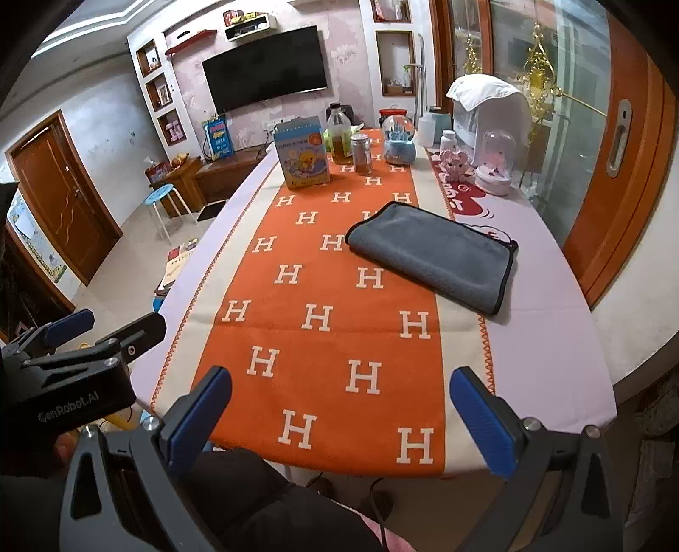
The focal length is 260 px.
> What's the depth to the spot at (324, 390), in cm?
around 32.5 cm
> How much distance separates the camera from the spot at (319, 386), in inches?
around 13.0 in
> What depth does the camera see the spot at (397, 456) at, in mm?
around 258 mm
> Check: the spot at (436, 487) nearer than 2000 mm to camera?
yes
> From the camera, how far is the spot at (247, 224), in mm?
around 601 mm
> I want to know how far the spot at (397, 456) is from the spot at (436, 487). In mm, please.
around 799 mm
